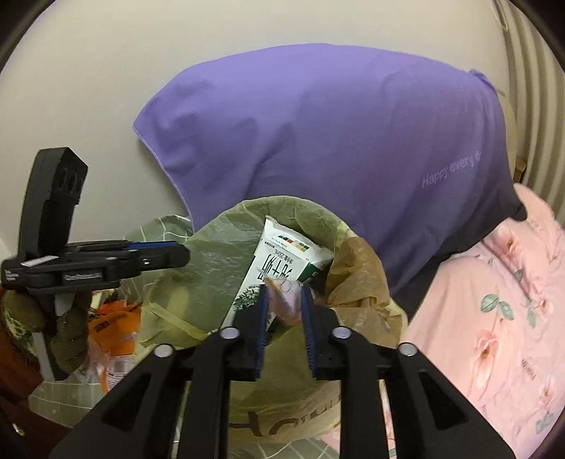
The point at column 346, row 192 lies at roughly 0.31m from the camera.
The point at column 237, row 128 lies at roughly 0.25m from the camera.
The point at column 159, row 213 lies at roughly 0.39m from the camera.
